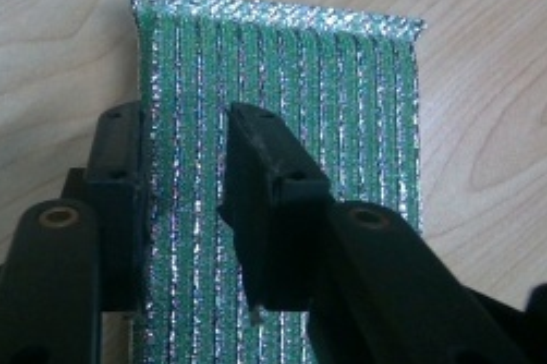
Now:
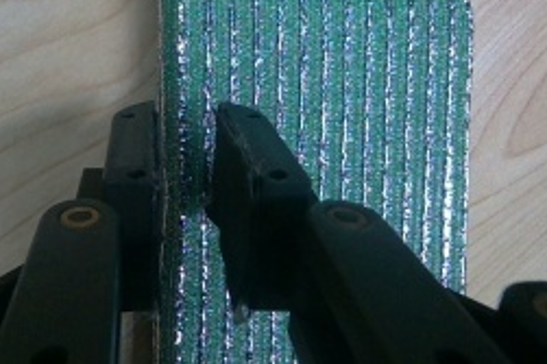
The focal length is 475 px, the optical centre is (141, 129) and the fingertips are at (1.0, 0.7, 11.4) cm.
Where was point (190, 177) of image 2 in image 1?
[162, 189]
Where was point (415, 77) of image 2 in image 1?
[365, 110]
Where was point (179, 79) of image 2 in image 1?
[153, 106]
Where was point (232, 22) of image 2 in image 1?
[199, 60]
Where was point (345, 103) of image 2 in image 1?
[301, 131]
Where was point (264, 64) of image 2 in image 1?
[227, 95]
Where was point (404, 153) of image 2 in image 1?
[359, 177]
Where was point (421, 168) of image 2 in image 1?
[376, 192]
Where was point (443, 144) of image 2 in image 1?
[395, 171]
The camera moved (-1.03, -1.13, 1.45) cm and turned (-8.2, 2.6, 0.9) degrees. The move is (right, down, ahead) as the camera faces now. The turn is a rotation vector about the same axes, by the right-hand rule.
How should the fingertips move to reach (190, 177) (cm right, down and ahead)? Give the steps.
Match in image 1: (162, 189)
Lens distortion: small
Corrected for the turn = (162, 189) rotated by (8.2, -2.6, -0.9) degrees = (141, 121)
Shift in y = 121 - 177 = -56 px
Pixels from centre = 121 - 129 = -8 px
Depth = (focal length × move down - pixels from centre × move ahead) / shift = (475 × (-1.13) - (-8) × 1.45) / (-56) = (-536.75 - (-11.6)) / (-56) = -525.15 / (-56) = 9.4 cm
Right of the camera = (x - centre x) × depth / focal length = (190 - 141) × 9.4 / 475 = 1.0 cm
Down from the camera = (y - centre y) × depth / focal length = (177 - 129) × 9.4 / 475 = 0.9 cm
From the fingertips = (right, down, depth) - fingertips = (1.0, 0.9, 9.4) - (1.0, 0.7, 11.4) = (0.0, 0.2, -2.0) cm
Between the fingers? yes
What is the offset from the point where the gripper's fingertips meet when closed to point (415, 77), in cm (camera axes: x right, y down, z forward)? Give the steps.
Match in image 1: (365, 110)
Lens distortion: small
Corrected for the turn = (365, 110) rotated by (8.2, -2.6, -0.9) degrees = (342, 39)
Shift in x = 342 - 415 = -73 px
Pixels from centre = 342 - 141 = 201 px
Depth = (focal length × move right - pixels from centre × move ahead) / shift = (475 × (-1.03) - 201 × 1.45) / (-73) = (-489.25 - 291.45) / (-73) = -780.7 / (-73) = 10.7 cm
Right of the camera = (x - centre x) × depth / focal length = (415 - 141) × 10.7 / 475 = 6.2 cm
Down from the camera = (y - centre y) × depth / focal length = (77 - 129) × 10.7 / 475 = -1.2 cm
From the fingertips = (right, down, depth) - fingertips = (6.2, -1.2, 10.7) - (1.0, 0.7, 11.4) = (5.2, -1.9, -0.7) cm
Between the fingers? no
